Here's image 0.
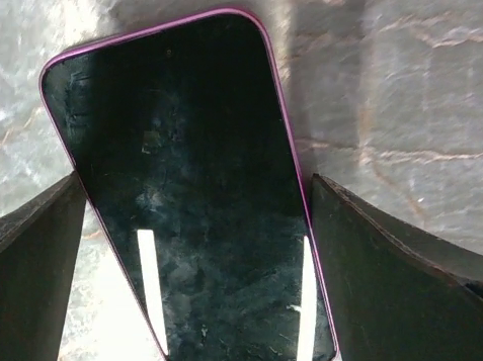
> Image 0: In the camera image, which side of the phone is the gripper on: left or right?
Right.
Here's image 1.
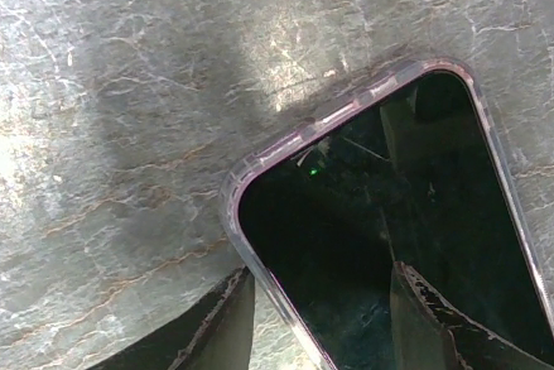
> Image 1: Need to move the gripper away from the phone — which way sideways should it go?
Left.
